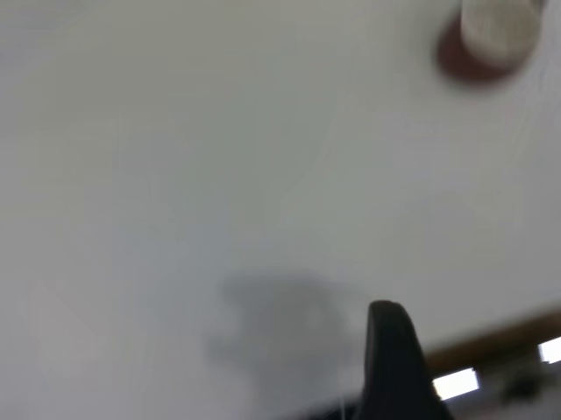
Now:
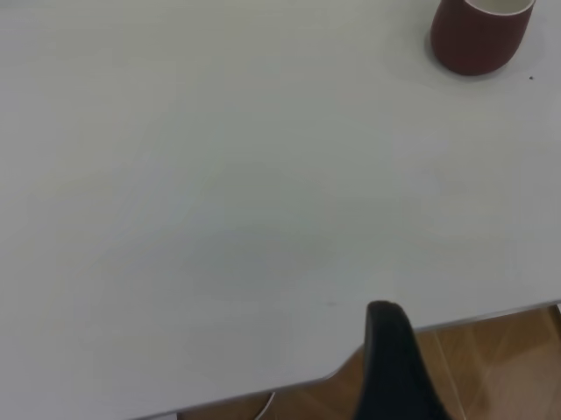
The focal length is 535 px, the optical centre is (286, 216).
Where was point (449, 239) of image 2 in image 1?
[464, 271]
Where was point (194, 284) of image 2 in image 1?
[251, 347]
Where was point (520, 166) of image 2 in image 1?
[525, 186]
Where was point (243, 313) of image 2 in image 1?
[297, 366]
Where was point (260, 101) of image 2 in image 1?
[273, 155]
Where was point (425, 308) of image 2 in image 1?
[449, 338]
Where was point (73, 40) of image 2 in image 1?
[78, 114]
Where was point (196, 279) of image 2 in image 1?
[252, 342]
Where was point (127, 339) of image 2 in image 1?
[208, 403]
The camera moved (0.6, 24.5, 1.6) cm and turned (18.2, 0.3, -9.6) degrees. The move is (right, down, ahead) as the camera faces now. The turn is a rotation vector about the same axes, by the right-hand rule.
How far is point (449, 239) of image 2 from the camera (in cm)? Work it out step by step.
Match in image 1: (464, 271)
Lens distortion: small
Without the rotation = (464, 271) rotated by (-18.2, -0.3, 9.6) degrees = (450, 487)
Parallax in y = 487 - 239 = 248 px
Pixels from centre = 487 - 216 = 271 px
Depth = (focal length * move down - pixels from centre * move ahead) / parallax = (535 * 24.5 - 271 * 1.6) / 248 = (13107.5 - 433.6) / 248 = 12673.9 / 248 = 51.1 cm
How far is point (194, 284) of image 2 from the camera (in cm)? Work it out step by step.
Match in image 1: (251, 347)
Lens distortion: small
Without the rotation = (251, 347) rotated by (-18.2, -0.3, 9.6) degrees = (203, 539)
Parallax in y = 539 - 284 = 255 px
Pixels from centre = 539 - 216 = 323 px
Depth = (focal length * move down - pixels from centre * move ahead) / parallax = (535 * 24.5 - 323 * 1.6) / 255 = (13107.5 - 516.8) / 255 = 12590.7 / 255 = 49.4 cm
